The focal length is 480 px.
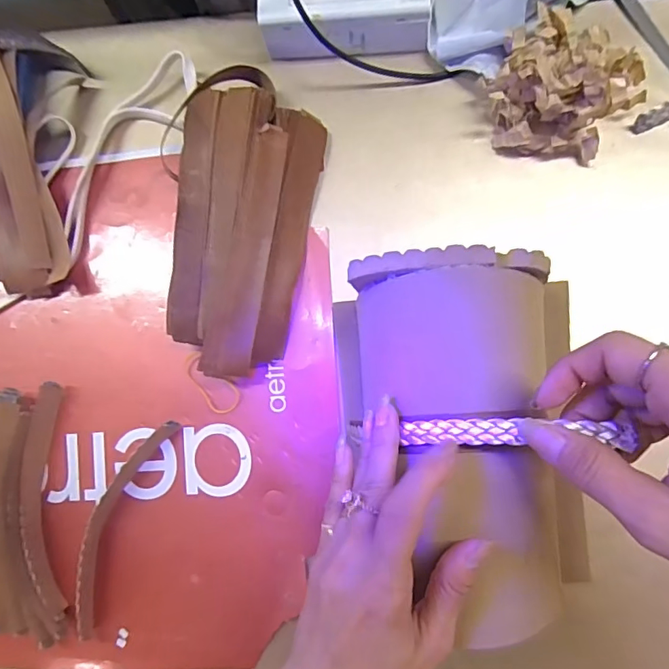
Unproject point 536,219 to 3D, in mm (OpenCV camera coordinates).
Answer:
(148, -82, 353)

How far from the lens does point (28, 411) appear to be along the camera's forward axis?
1.220 feet

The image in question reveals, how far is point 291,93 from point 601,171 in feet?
0.783

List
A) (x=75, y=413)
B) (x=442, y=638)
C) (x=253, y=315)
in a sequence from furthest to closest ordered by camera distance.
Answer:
(x=75, y=413) > (x=253, y=315) > (x=442, y=638)

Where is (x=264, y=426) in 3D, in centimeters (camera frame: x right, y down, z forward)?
(-5.3, 7.2, 36.0)

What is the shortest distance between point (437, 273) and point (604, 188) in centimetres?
19.1

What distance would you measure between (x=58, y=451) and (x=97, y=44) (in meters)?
0.325

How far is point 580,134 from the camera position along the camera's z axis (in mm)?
343

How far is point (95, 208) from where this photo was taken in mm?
408

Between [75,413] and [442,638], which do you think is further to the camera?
[75,413]

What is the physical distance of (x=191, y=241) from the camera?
35.2 cm

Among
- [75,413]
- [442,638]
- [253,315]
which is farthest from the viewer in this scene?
[75,413]

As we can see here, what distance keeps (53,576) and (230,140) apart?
1.186ft

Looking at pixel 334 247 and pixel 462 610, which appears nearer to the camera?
pixel 462 610

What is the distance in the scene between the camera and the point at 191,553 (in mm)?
356

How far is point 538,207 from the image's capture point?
0.354 metres

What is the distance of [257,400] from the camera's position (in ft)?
1.193

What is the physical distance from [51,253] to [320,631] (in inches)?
13.75

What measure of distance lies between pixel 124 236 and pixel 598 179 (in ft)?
1.185

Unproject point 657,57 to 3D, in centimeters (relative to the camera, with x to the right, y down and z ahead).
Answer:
(22.7, -19.1, 35.0)

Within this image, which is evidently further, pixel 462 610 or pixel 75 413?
pixel 75 413

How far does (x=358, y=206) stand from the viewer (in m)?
0.376

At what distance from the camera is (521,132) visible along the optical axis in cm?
34.1
